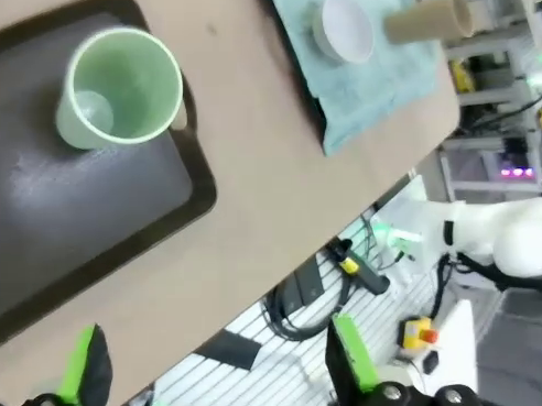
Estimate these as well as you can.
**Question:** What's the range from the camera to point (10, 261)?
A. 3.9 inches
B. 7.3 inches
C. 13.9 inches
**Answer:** C

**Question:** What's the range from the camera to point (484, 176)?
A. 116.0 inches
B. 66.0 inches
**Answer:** A

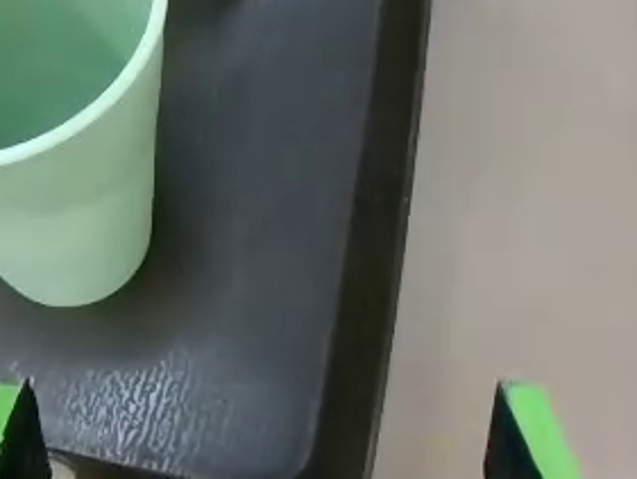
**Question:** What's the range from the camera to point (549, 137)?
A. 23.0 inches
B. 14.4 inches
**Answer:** B

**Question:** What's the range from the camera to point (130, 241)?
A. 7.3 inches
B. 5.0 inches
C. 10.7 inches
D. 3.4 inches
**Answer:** C

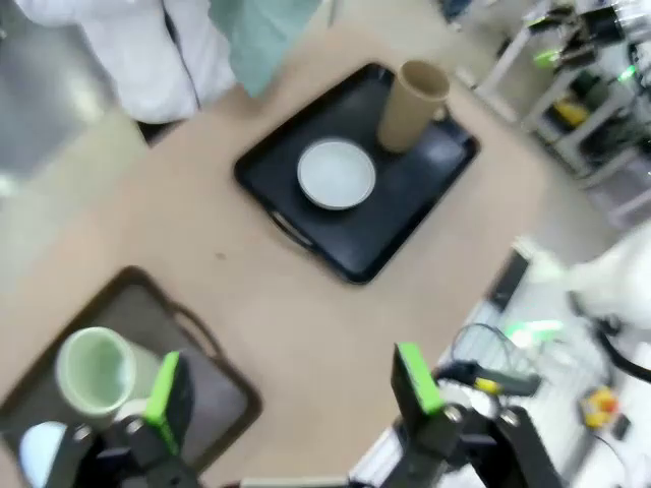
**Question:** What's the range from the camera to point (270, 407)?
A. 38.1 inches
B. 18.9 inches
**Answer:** B

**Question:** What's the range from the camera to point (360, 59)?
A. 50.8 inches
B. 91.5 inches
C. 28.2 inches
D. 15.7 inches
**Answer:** C

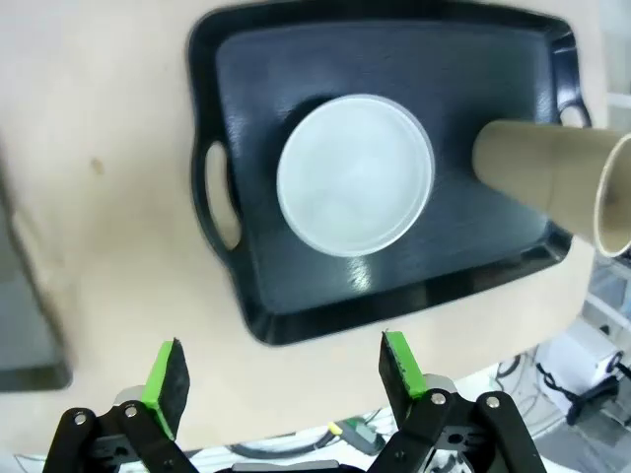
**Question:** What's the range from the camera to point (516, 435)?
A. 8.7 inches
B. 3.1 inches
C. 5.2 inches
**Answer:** B

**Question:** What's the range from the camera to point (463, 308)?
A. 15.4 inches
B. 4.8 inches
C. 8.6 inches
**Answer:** A

